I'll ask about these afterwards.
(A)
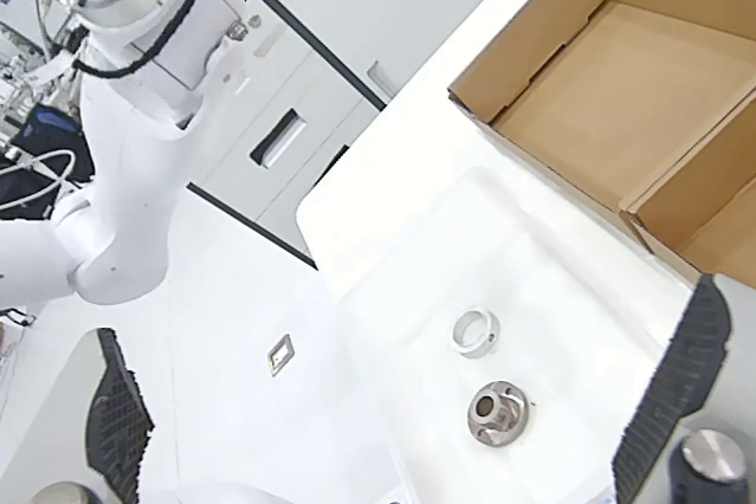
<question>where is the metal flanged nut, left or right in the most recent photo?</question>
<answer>Right.</answer>
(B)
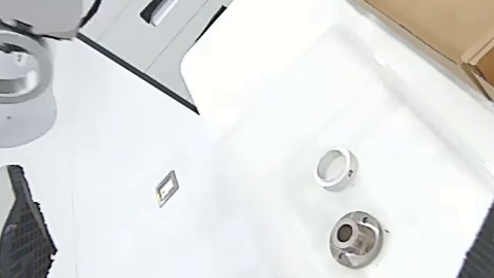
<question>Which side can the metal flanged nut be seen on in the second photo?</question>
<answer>Right.</answer>
